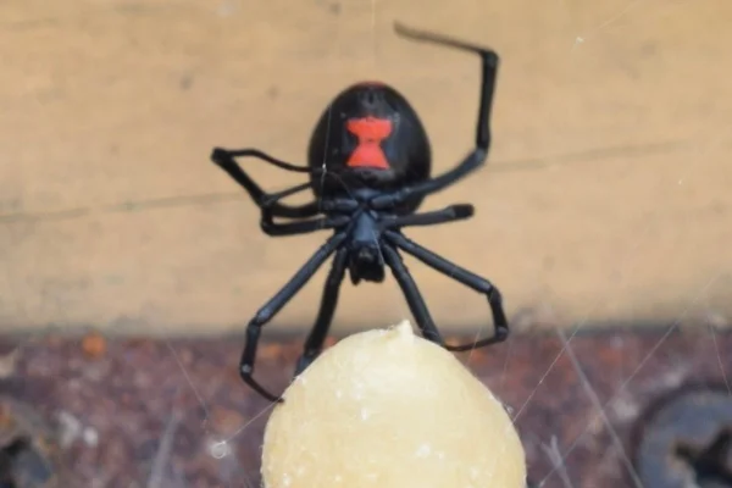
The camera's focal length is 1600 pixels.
The photo places the spider seen at [369, 203] at a depth of 8.5 centimeters.
Along the camera's viewing axis, the spot at [563, 361] is 11.0 centimeters out.
The real-world distance between the spider seen at [369, 203] and the spot at [430, 18] is approximately 2.8 centimeters.
The range from the camera to the spot at [530, 37] is 11.0 centimeters.
